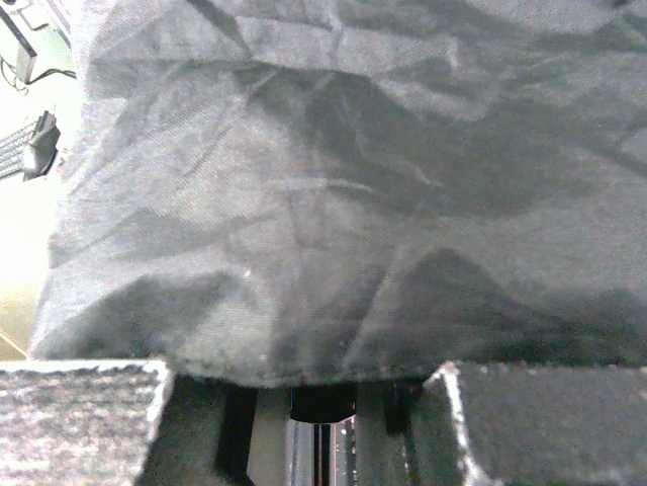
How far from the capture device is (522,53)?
8.1 cm

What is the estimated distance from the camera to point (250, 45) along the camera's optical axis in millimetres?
82

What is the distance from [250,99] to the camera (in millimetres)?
78

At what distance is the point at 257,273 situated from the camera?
2.70 inches

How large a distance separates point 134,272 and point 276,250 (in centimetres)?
2.5

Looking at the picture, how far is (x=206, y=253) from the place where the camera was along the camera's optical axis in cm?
7.0

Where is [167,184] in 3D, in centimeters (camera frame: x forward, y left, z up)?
(7.5, 3.0, 1.1)

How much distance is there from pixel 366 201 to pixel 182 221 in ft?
0.110

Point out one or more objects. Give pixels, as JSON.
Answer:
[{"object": "bright metal shaft", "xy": [315, 451]}]

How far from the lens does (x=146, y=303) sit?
68 millimetres

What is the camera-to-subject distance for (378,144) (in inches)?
3.06

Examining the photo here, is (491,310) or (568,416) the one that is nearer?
(568,416)

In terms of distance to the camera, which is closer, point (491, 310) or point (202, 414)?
point (202, 414)

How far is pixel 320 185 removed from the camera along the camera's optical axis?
7.3 centimetres

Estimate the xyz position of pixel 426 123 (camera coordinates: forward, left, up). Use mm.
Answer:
(79, -19, 24)

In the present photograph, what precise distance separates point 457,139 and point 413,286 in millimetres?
31

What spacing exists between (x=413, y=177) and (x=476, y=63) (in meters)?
0.028

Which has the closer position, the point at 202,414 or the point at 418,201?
the point at 202,414
